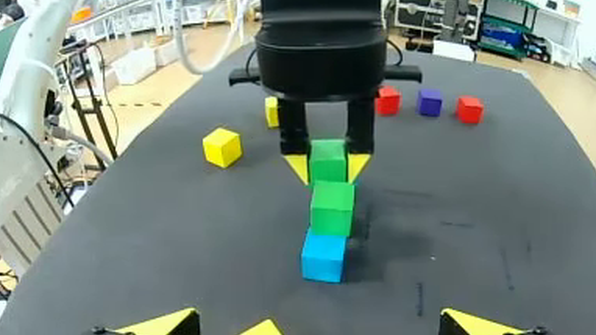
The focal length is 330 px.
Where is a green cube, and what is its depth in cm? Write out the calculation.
Location: (333, 198)
Edges: (329, 233), (334, 182)
Apparent size = √((334 - 329)² + (233 - 182)²) = 51 px
Physical size ≈ 3.8 cm
Distance from the camera = focal length × physical size / apparent size = 330 × 3.8 / 51 = 24.6 cm
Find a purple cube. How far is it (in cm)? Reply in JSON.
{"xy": [431, 100], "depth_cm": 44.2}
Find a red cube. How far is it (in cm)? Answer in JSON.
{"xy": [468, 105], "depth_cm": 43.3}
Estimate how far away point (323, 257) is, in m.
0.24
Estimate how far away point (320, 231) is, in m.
0.25
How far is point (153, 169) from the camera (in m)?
0.36
